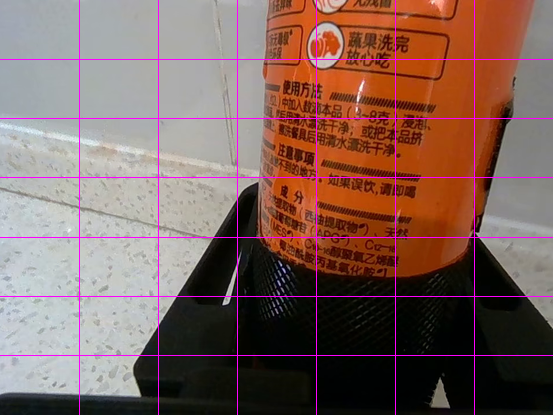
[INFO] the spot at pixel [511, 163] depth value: 17.4 centimetres
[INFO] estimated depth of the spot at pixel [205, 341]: 7.6 centimetres
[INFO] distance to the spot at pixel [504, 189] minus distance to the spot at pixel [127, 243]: -5.8 centimetres
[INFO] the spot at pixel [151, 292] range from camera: 20.6 centimetres
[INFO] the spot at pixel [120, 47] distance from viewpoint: 20.8 centimetres
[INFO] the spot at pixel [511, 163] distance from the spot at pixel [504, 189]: 1.3 centimetres
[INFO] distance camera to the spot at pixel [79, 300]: 20.3 centimetres
